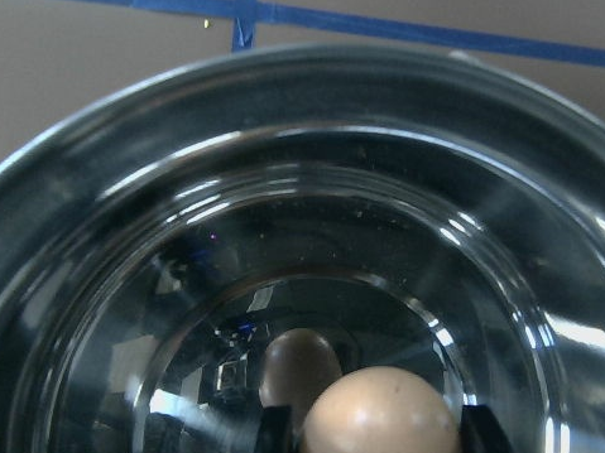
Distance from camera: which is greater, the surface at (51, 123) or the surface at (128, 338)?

surface at (51, 123)

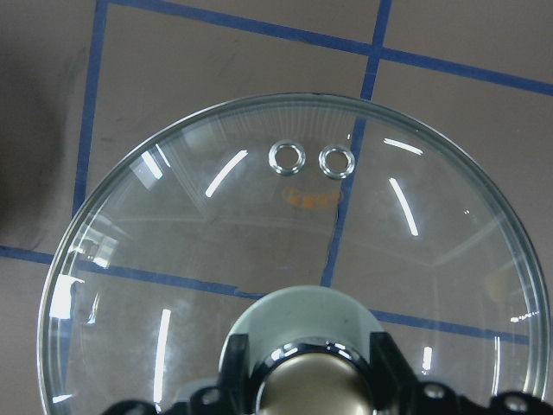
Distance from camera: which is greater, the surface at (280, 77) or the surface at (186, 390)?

surface at (280, 77)

